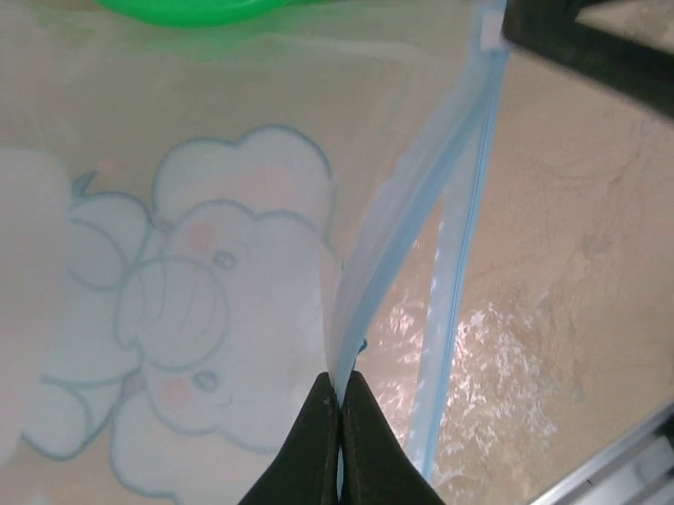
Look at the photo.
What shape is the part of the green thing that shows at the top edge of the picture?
It has a smooth, rounded, curved edge.
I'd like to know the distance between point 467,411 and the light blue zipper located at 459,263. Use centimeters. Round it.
9 cm.
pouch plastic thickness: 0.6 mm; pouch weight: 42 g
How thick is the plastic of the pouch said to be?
0.6 mm
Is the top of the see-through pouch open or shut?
Open, at least partly
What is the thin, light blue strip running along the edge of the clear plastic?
It is the zipper of a see-through pouch.
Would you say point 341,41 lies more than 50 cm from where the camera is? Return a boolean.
False
